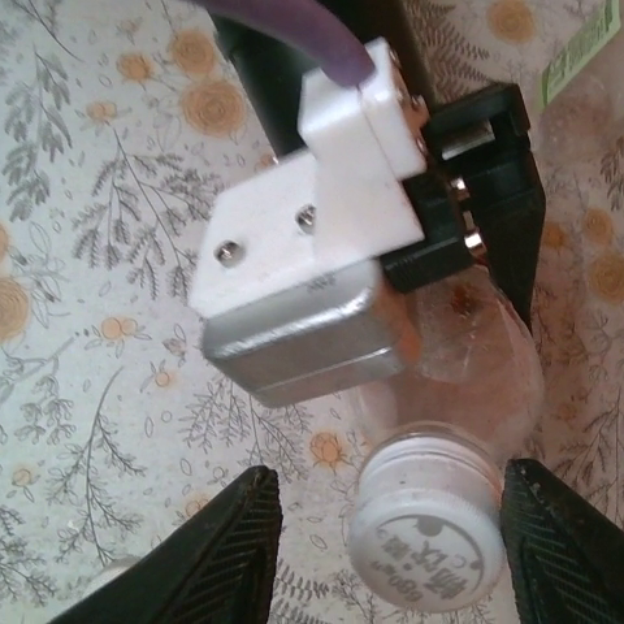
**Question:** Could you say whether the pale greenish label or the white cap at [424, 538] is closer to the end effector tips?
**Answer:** white cap

